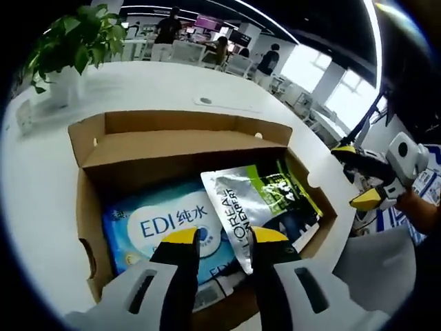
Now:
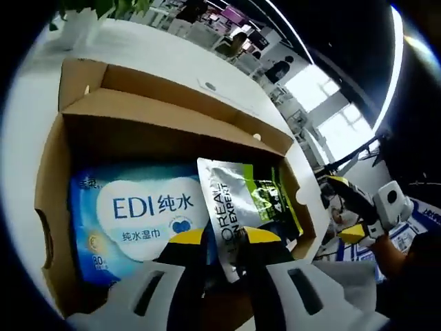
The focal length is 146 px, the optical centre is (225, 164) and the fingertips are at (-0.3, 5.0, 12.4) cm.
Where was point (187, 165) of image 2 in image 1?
[197, 180]
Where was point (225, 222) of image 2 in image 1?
[235, 221]
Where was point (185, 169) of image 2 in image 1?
[195, 185]
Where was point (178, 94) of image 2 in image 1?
[175, 119]
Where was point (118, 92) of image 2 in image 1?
[122, 134]
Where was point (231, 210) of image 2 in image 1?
[240, 210]
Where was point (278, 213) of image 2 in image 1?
[291, 202]
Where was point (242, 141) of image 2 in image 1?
[239, 146]
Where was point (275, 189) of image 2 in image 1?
[285, 180]
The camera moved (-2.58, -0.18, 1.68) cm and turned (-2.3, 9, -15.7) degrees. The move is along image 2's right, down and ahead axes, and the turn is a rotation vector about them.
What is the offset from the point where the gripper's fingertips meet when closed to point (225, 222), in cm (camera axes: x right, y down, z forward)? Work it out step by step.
Same point in image 1: (235, 221)
Lens distortion: small
With the camera's turn undone = (235, 221) rotated by (2.3, -9, 15.7) degrees = (197, 212)
Parallax in x = 197 - 225 = -28 px
Pixels from centre = 197 - 225 = -28 px
Depth = (focal length * move right - pixels from centre * move ahead) / parallax = (146 * (-2.58) - (-28) * 1.68) / (-28) = (-376.68 - (-47.04)) / (-28) = -329.64 / (-28) = 11.8 cm
Right of the camera: about 0.0 cm
Down from the camera: about 5.0 cm
Offset = (right, down, depth) - fingertips = (0.0, 5.0, 11.8) - (-0.3, 5.0, 12.4) = (0.3, 0.0, -0.6) cm
Would closing now pinch that exact spot? yes
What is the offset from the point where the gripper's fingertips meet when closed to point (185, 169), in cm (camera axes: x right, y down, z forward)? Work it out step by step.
Same point in image 1: (195, 185)
Lens distortion: small
With the camera's turn undone = (195, 185) rotated by (2.3, -9, 15.7) degrees = (166, 167)
Parallax in x = 166 - 185 = -19 px
Pixels from centre = 166 - 225 = -59 px
Depth = (focal length * move right - pixels from centre * move ahead) / parallax = (146 * (-2.58) - (-59) * 1.68) / (-19) = (-376.68 - (-99.12)) / (-19) = -277.56 / (-19) = 14.6 cm
Right of the camera: about -4.2 cm
Down from the camera: about 0.6 cm
Offset = (right, down, depth) - fingertips = (-4.2, 0.6, 14.6) - (-0.3, 5.0, 12.4) = (-3.9, -4.4, 2.2) cm
Would closing now pinch that exact spot? no
